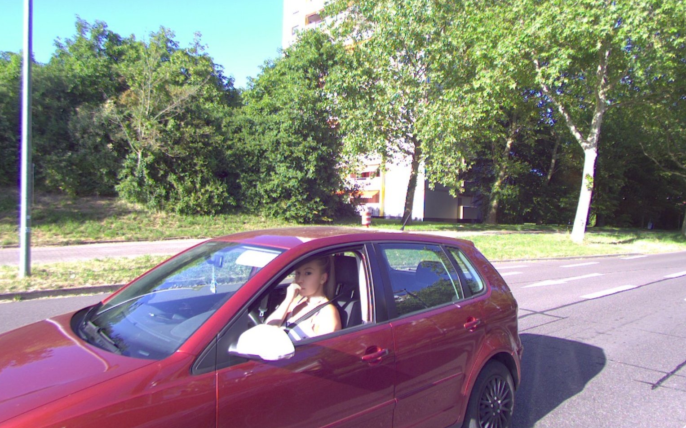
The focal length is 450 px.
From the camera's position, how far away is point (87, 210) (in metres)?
17.3

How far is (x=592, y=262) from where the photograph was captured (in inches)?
645

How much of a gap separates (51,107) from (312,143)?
39.7ft

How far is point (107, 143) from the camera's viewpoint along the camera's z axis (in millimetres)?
19293

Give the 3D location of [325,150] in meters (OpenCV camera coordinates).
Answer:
(-0.95, -3.19, 23.51)

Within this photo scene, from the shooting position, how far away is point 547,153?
4388cm

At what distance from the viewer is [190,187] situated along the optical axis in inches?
789

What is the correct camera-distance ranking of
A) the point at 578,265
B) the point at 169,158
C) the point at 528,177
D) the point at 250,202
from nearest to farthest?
the point at 578,265, the point at 169,158, the point at 250,202, the point at 528,177

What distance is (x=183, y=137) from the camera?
20.6 metres

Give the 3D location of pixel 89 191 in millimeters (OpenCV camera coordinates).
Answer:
(-10897, -928, 18799)

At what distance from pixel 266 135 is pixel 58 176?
9501 mm

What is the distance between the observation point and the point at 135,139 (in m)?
20.6

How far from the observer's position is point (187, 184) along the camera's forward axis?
1993cm

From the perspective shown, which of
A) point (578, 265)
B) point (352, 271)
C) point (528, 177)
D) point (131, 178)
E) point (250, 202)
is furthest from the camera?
point (528, 177)

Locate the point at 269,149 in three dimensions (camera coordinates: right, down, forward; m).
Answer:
(-3.75, -3.14, 22.37)

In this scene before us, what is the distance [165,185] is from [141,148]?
70.5 inches

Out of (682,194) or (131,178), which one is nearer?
(131,178)

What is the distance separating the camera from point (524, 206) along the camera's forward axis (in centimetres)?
3914

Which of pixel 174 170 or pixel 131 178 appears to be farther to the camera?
pixel 174 170

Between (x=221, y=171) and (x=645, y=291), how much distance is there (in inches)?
699

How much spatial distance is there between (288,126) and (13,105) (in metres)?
11.8

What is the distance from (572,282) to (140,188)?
54.2ft

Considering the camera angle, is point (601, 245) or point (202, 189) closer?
point (202, 189)
